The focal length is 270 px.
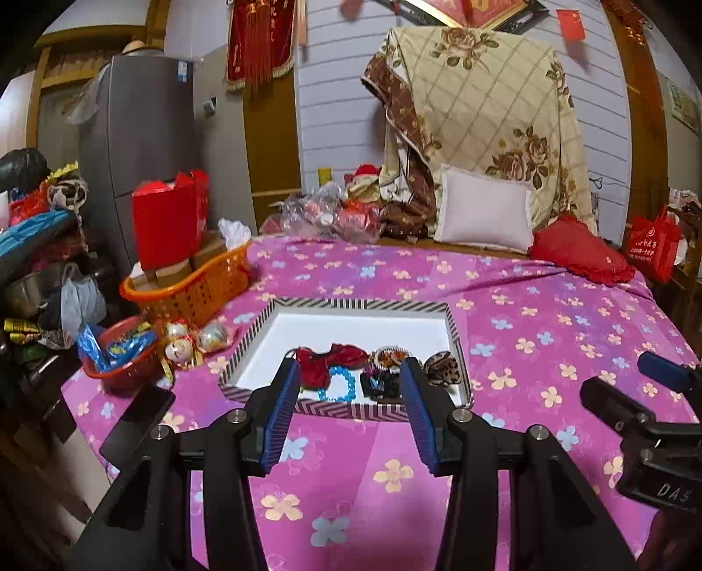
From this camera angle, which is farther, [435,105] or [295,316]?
[435,105]

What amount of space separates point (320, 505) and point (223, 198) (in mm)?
1724

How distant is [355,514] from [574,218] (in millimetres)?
1209

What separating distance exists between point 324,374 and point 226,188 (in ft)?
5.06

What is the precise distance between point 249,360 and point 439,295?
0.39 meters

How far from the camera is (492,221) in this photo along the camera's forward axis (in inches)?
34.89

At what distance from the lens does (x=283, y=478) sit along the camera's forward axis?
23.5 cm

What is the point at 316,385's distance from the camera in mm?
341

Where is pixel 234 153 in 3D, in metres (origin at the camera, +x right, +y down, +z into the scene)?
(-0.688, -0.838, 1.325)

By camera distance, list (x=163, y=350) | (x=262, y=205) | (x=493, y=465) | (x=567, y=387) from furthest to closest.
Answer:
(x=262, y=205)
(x=163, y=350)
(x=567, y=387)
(x=493, y=465)

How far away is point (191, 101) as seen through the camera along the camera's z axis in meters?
0.96

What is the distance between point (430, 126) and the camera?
916 mm

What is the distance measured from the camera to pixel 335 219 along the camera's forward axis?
3.376ft

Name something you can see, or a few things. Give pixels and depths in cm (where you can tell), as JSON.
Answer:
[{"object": "red velvet scrunchie", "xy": [323, 358], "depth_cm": 37.3}, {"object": "white pillow", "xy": [483, 211], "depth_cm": 90.9}, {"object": "red cushion", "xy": [579, 253], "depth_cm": 63.3}, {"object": "black scrunchie", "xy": [380, 384], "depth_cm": 32.3}, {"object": "beaded bangle", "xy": [388, 354]}, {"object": "leopard scrunchie", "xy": [443, 369], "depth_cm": 32.0}]

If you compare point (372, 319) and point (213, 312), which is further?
point (213, 312)

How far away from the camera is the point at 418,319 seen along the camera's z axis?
0.47 m

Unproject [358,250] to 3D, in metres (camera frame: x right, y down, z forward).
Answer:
(0.021, -0.138, 0.828)

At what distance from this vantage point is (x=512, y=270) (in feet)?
2.05
